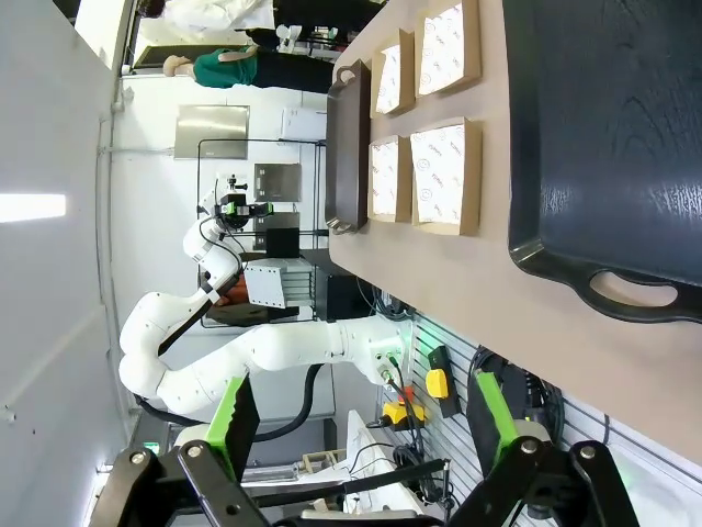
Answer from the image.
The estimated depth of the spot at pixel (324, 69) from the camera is 2737 millimeters.
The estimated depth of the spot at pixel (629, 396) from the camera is 264 millimeters.
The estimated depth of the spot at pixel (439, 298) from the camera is 575 millimeters.
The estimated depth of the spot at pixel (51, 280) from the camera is 2433 millimeters.
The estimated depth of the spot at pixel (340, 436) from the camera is 4590 millimeters.
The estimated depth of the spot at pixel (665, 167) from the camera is 222 millimeters.
